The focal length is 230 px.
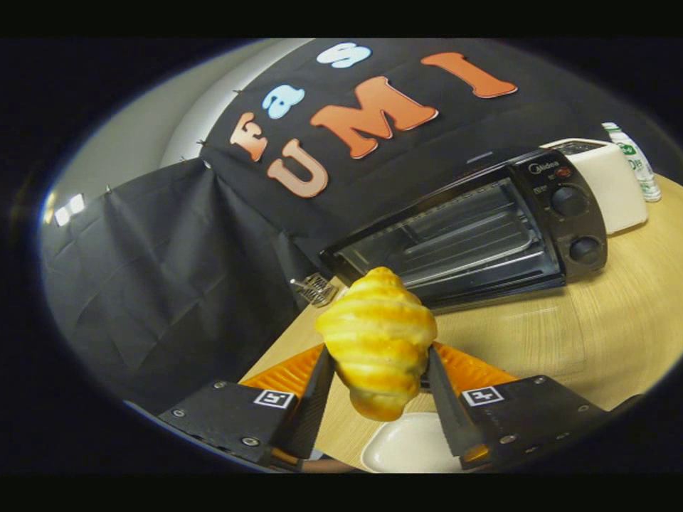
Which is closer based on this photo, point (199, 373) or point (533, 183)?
point (533, 183)

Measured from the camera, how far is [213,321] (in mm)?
1033

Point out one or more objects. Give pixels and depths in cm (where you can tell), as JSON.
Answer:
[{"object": "croissant", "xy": [377, 340], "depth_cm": 11.4}, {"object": "small white dish", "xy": [409, 444]}, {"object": "clear plastic bottle", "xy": [635, 160]}, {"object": "little wire rack", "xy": [317, 287]}, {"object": "white boxy appliance", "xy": [611, 182]}, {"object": "black toaster oven", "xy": [479, 231]}]

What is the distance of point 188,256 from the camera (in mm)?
1027

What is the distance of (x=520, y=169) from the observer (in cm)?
13.4

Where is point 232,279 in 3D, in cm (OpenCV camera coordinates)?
(-60.8, 14.1, 118.1)

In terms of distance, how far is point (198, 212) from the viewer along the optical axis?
1120 millimetres

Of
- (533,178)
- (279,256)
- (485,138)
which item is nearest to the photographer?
(533,178)

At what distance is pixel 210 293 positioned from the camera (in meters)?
1.065

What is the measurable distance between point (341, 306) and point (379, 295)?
2.4cm

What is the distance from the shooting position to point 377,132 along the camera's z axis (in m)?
0.775

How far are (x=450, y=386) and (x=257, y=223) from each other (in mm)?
1474

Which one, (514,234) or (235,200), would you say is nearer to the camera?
(514,234)

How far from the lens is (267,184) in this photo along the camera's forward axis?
1.247 metres

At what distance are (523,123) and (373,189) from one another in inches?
27.41

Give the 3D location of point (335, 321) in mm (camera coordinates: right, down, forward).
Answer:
(-4, 43, 131)

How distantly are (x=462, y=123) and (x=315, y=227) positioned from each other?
38.06 inches

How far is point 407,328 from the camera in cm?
11.9
